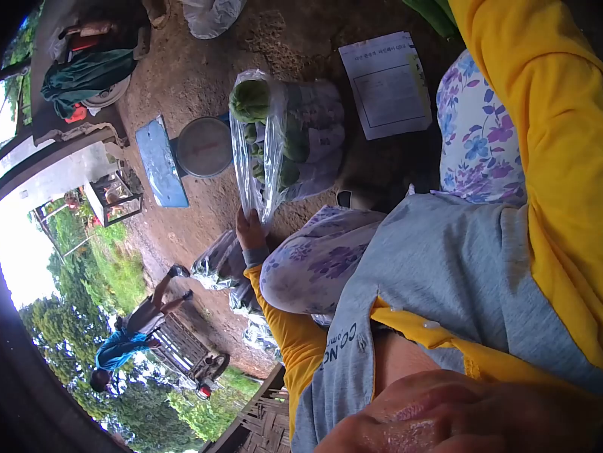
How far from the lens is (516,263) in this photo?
0.258 feet

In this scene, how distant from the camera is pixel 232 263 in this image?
36.89 inches

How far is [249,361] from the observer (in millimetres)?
2535

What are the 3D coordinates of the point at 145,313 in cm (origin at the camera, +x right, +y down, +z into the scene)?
(-137.8, 74.8, 158.6)

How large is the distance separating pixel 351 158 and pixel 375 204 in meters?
0.151

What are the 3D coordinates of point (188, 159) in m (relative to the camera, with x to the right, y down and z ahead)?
(-0.381, -0.224, 0.686)

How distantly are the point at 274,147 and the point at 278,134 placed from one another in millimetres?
25

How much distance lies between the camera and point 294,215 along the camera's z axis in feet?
2.839

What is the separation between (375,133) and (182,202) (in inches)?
23.73

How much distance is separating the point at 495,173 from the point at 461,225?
0.096m

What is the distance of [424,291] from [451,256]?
0.127 feet

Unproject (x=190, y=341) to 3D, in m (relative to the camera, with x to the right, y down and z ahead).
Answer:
(-1.327, 1.331, 2.257)

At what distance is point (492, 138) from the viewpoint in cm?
15.2

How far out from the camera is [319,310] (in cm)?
39.7

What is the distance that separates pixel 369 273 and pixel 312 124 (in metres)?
0.347

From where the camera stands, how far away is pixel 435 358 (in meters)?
0.123

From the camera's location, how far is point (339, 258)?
389 millimetres

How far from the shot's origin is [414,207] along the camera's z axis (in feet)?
1.049

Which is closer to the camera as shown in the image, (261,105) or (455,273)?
(455,273)
